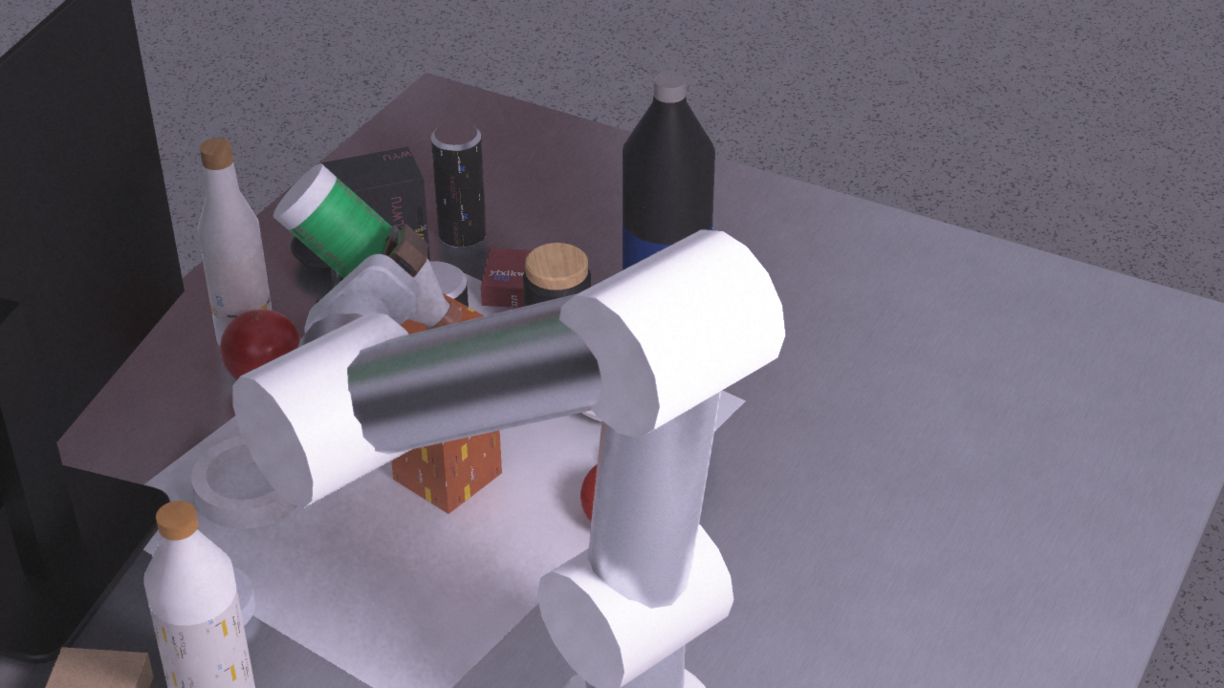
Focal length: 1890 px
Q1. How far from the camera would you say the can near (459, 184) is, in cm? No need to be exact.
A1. 201 centimeters

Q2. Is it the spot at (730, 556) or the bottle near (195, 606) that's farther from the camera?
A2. The spot at (730, 556)

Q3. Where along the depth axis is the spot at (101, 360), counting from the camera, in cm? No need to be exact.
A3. 173 centimeters

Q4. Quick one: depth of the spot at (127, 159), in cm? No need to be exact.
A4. 170 centimeters

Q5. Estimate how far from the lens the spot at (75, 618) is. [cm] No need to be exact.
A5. 163 centimeters

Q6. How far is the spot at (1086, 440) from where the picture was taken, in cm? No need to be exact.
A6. 182 centimeters

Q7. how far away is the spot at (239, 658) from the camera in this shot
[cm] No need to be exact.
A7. 152 centimeters

